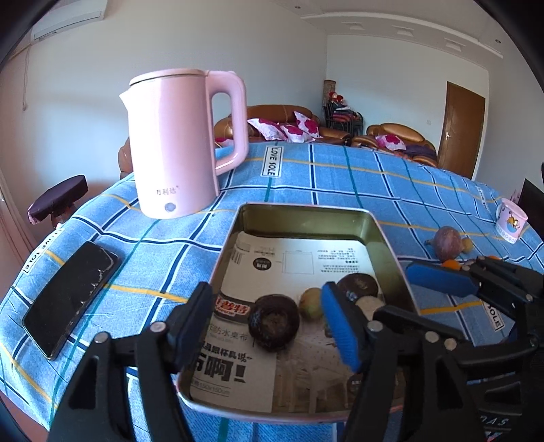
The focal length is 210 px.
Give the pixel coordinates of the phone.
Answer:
(71,296)

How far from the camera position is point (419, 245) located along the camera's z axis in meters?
0.238

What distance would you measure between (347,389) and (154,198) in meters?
0.317

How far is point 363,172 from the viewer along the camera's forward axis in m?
0.376

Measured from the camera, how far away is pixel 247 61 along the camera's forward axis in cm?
212.4

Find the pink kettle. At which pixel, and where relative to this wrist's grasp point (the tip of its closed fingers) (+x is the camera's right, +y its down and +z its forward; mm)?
(184,143), offset (-111, -156, 118)

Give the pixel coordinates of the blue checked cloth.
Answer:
[374, 184]

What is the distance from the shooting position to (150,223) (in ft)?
0.890

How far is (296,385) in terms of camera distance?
11.4 cm

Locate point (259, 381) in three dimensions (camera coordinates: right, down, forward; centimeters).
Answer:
(-0.4, 10.2, 11.6)

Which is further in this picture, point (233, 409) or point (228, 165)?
point (228, 165)

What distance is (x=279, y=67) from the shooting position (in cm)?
255.3

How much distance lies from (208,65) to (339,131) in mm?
2390

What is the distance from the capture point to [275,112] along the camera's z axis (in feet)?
8.482

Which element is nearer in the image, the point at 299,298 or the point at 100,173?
the point at 299,298

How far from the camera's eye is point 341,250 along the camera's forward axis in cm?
22.8

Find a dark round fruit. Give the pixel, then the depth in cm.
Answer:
(273, 321), 13.5 cm

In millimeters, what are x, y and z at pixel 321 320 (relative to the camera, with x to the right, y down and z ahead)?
(46, 73, 158)

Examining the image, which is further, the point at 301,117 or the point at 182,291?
the point at 301,117

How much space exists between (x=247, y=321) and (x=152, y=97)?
0.280 metres

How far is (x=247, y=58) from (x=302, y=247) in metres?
3.044
